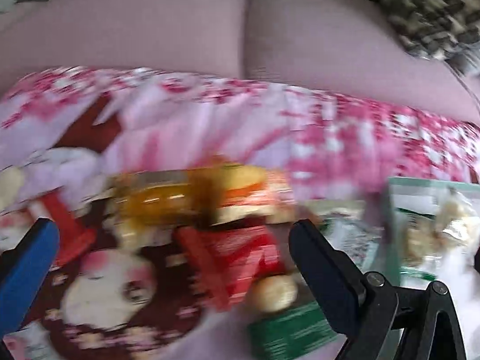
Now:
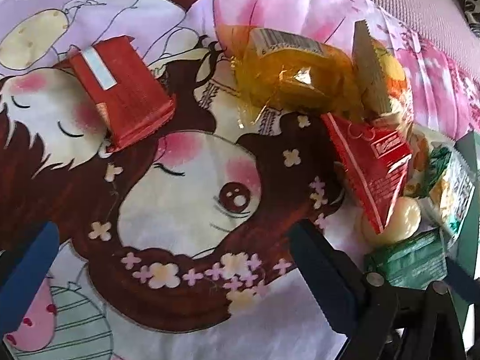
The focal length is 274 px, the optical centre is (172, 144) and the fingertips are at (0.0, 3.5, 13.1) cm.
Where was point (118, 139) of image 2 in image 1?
[58, 259]
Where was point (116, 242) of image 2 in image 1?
[60, 321]
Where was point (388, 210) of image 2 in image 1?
[233, 296]
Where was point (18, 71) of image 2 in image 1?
out of view
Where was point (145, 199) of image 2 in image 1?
[76, 294]
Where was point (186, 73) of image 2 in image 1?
[101, 208]
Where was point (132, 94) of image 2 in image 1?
[63, 230]
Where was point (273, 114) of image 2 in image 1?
[162, 230]
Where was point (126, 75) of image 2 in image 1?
[59, 218]
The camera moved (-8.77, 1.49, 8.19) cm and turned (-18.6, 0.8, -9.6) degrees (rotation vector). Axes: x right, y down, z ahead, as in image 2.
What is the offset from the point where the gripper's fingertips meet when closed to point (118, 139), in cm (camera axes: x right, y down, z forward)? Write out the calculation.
Same point in image 1: (58, 259)
Lens distortion: too large to triangulate
Depth ≈ 15.4 cm
Right of the camera = (x - centre x) * depth / focal length = (118 - 172) * 15.4 / 274 = -3.0 cm
Down from the camera = (y - centre y) * depth / focal length = (139 - 144) * 15.4 / 274 = -0.3 cm
Offset = (right, down, depth) - fingertips = (-3.0, -0.3, 15.4) - (0.0, 3.5, 13.1) = (-3.0, -3.8, 2.3) cm
Would the fingertips close on that exact spot? no
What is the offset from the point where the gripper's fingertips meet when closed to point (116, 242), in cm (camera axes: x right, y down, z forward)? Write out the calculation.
Same point in image 1: (60, 321)
Lens distortion: too large to triangulate
Depth ≈ 14.5 cm
Right of the camera ≈ -3.2 cm
Down from the camera ≈ 5.5 cm
Offset = (right, down, depth) - fingertips = (-3.2, 5.5, 14.5) - (0.0, 3.5, 13.1) = (-3.2, 2.0, 1.4) cm
Would the fingertips close on that exact spot? no
